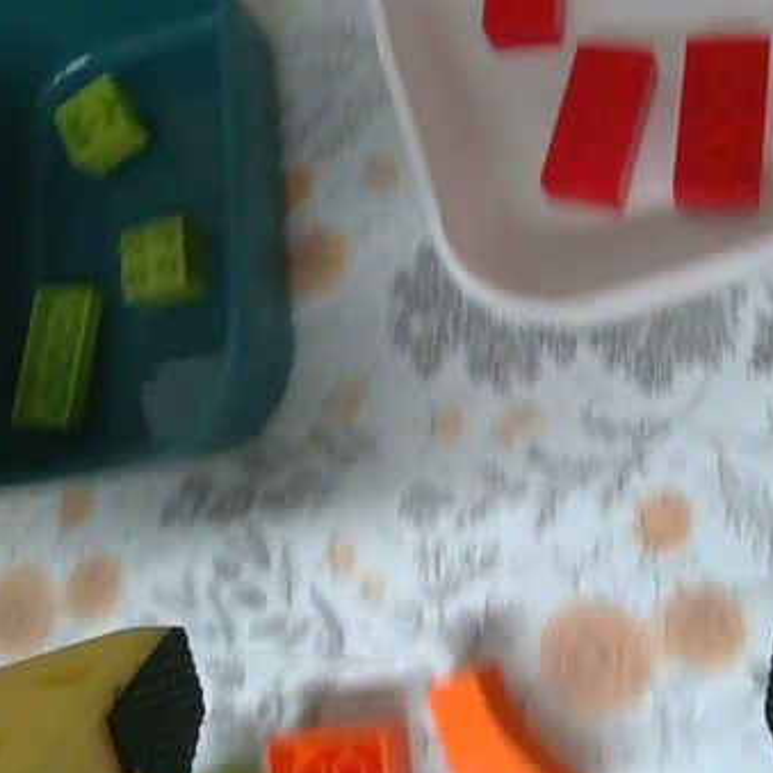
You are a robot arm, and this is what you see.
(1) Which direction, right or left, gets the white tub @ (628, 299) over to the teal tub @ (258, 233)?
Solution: Left.
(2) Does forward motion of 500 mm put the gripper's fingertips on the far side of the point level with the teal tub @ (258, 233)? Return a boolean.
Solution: True
